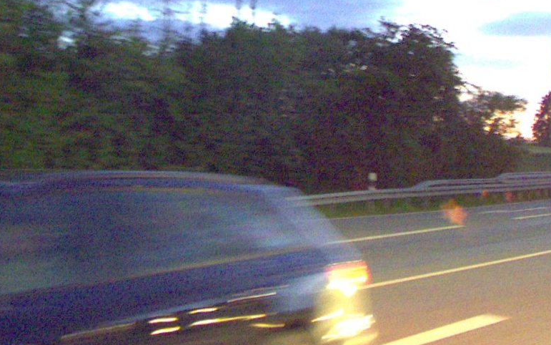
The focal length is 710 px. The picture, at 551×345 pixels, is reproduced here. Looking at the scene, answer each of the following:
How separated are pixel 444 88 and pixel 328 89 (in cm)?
710

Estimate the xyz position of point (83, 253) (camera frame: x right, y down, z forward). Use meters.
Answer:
(-1.22, 0.49, 4.39)

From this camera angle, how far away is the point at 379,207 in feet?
83.2

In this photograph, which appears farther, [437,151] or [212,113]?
[437,151]

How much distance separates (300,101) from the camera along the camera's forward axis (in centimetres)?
2932

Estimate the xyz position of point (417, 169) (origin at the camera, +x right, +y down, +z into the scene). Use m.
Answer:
(6.22, -0.15, 33.64)

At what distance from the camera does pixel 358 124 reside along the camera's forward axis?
3016 centimetres

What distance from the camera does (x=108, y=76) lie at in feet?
73.6

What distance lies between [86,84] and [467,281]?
16.5 meters

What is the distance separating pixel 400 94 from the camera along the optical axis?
104 feet

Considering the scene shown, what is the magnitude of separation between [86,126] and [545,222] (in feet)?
43.3

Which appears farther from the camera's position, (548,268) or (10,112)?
(10,112)

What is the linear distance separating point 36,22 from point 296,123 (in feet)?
34.4

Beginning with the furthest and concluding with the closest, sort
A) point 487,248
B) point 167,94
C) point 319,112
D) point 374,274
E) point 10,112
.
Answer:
point 319,112
point 167,94
point 10,112
point 487,248
point 374,274

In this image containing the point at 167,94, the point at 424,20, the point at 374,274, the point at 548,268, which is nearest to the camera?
the point at 374,274

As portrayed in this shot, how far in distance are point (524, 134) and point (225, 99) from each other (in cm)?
2093

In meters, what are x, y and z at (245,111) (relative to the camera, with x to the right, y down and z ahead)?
(-1.15, -2.15, 26.32)

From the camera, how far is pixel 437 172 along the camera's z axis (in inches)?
1361

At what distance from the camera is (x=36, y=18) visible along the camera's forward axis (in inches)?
975

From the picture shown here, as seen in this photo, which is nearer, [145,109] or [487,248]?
[487,248]

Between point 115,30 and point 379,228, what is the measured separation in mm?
12047

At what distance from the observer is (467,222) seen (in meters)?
19.1

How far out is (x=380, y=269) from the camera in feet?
34.0
